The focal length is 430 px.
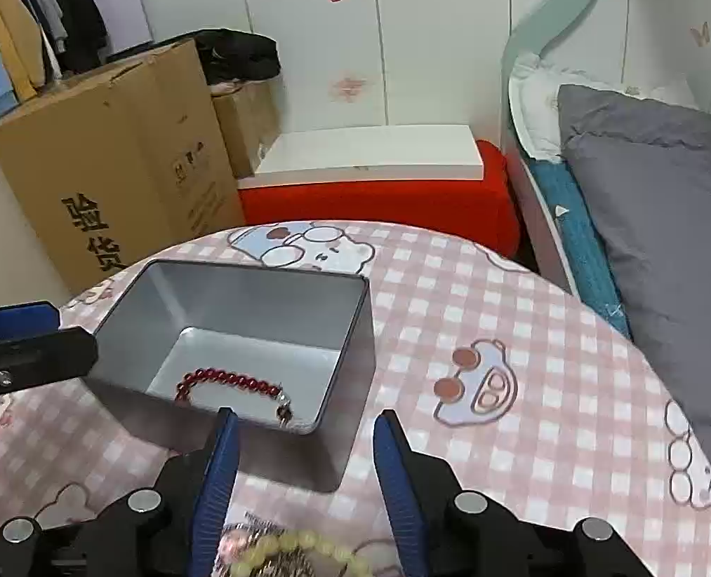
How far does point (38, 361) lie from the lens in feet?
0.37

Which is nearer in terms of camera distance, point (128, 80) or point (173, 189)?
point (128, 80)

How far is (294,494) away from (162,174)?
73.7 centimetres

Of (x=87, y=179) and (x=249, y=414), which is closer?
(x=249, y=414)

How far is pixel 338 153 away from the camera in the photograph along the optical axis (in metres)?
1.22

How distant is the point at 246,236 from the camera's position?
1.231 feet

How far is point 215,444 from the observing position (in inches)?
3.77

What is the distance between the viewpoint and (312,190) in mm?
1138

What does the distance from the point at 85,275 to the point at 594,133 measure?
4.357ft

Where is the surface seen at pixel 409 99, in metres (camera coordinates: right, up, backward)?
(0.183, 0.599, -1.283)

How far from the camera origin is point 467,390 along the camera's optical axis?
243mm

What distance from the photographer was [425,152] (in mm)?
1167

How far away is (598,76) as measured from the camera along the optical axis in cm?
110.3

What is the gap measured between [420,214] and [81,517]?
41.90 inches

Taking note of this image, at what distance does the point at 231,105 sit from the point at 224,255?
0.82 meters

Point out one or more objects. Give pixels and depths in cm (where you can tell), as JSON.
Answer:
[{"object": "pink checked cloth", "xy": [550, 347], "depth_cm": 26.0}, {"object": "cardboard box", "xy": [123, 165], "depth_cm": 72.4}, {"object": "dark red bead bracelet", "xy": [231, 381]}, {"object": "silver tin box", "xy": [347, 362], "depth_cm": 19.0}]

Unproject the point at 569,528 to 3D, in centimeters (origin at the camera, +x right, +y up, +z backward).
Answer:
(11.1, -11.6, -17.3)

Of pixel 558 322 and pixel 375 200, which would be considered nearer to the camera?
pixel 558 322
